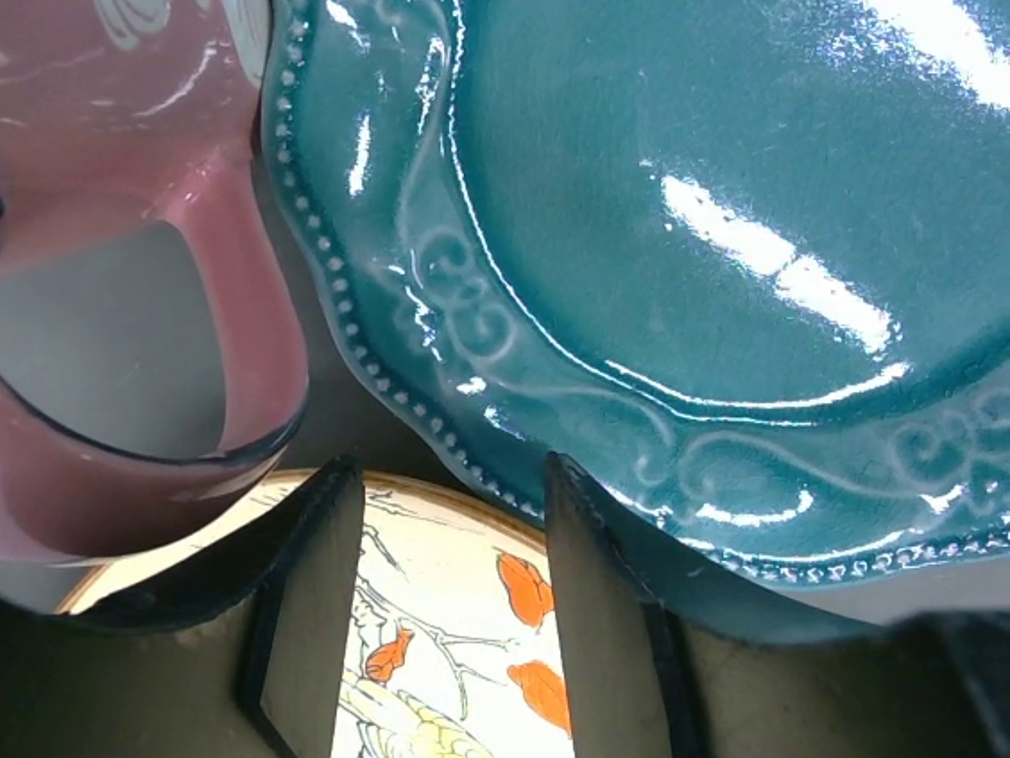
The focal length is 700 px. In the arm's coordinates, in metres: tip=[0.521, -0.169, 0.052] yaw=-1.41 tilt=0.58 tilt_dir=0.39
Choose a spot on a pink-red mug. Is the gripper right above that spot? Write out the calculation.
Pink-red mug: pixel (61, 99)
Where the gripper would land: (453, 466)
Gap right in the image ≈ -0.037 m
Gap up in the image ≈ 0.072 m
Image right, in the arm's axes = (cos(yaw), sin(yaw)) = (cos(-1.41), sin(-1.41)) = (0.160, -0.987)
Image up, in the arm's axes = (-sin(yaw), cos(yaw)) = (0.987, 0.160)
Move = gap right × image right + gap up × image up = -0.037 × (0.160, -0.987) + 0.072 × (0.987, 0.160) = (0.065, 0.048) m
Goal = tip + move = (0.521, -0.169) + (0.065, 0.048) = (0.586, -0.121) m
Length of the move = √(0.065² + 0.048²) = 0.081 m
Lined up (within 0.02 m)? 0.081 ≥ 0.02, so no
